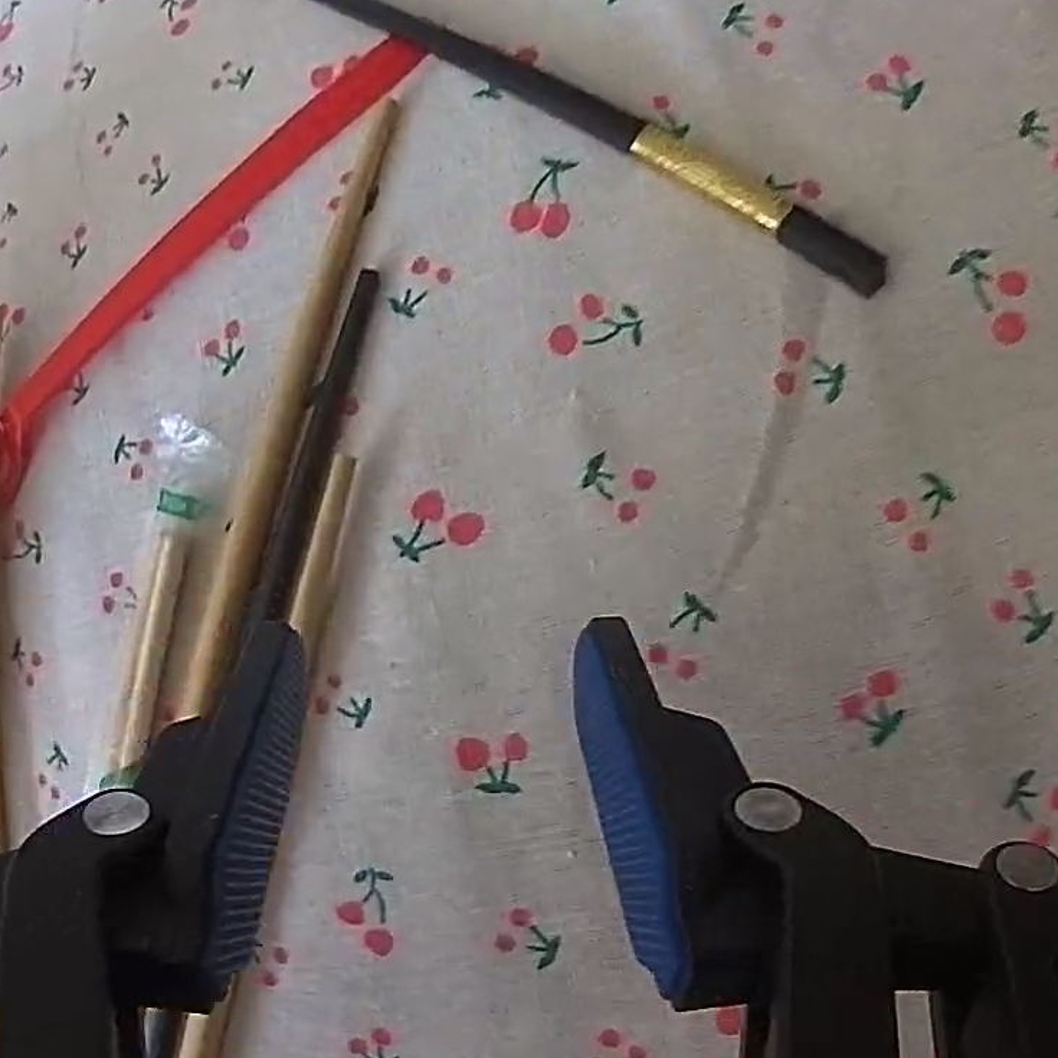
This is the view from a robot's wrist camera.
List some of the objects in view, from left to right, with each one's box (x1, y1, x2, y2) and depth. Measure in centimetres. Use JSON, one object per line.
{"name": "wooden chopstick", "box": [99, 525, 190, 786], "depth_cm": 17.9}
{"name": "wooden chopstick", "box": [173, 99, 399, 718], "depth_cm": 17.1}
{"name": "black chopstick", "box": [242, 269, 381, 633], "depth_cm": 17.2}

